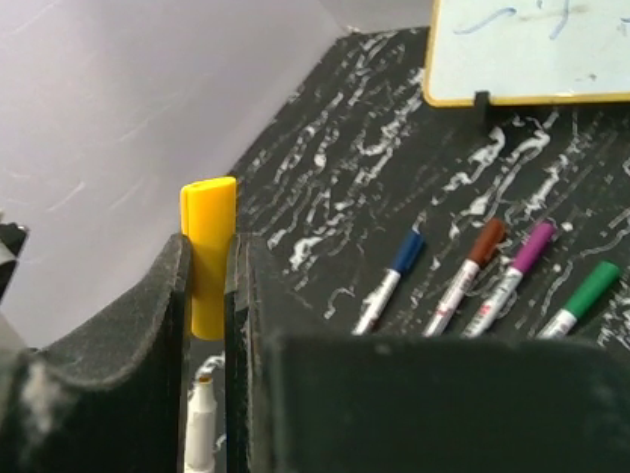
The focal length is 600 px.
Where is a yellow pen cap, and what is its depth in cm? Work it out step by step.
Pixel: (209, 201)
Edge pixels: (208, 180), (208, 339)
Apparent size = 339 - 180 = 159 px
True size: about 3.9 cm
Depth = focal length * true size / apparent size = 600 * 3.9 / 159 = 14.7 cm
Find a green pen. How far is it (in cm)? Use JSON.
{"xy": [605, 274], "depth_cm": 37.2}
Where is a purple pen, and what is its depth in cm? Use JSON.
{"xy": [544, 231], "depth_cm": 42.2}
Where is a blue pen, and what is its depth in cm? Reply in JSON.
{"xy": [373, 304], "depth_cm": 48.4}
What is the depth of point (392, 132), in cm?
65.4
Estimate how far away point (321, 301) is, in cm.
54.2
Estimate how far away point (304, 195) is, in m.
0.680
